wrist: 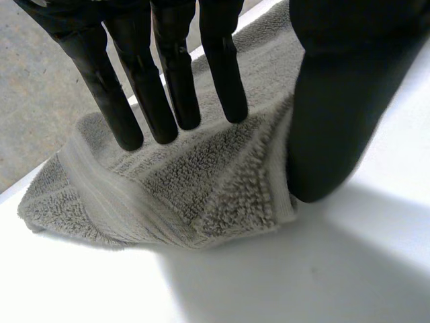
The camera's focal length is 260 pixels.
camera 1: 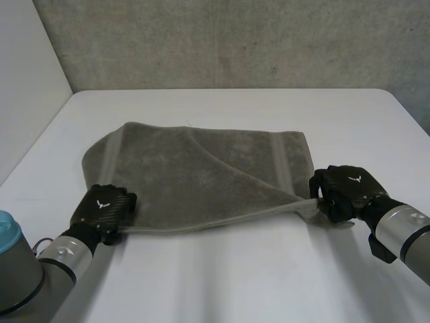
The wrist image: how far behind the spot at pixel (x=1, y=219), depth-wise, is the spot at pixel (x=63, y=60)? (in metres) 0.158
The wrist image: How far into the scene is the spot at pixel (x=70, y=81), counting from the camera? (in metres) 0.610
